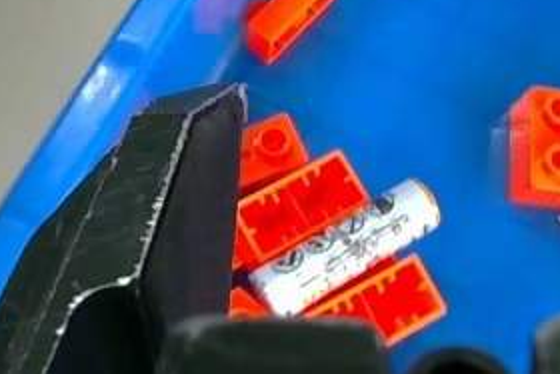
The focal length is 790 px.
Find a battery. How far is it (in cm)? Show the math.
Location: (341, 235)
Endpoints: (264, 299), (433, 196)
Span in the image = √((433 - 264)² + (299 - 196)²) = 198 px
Actual span ≈ 4.7 cm
Depth = focal length · actual span / span in the image = 790 · 4.7 / 198 = 18.8 cm
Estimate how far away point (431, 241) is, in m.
0.211
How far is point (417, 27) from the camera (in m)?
0.236
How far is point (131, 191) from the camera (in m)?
0.069
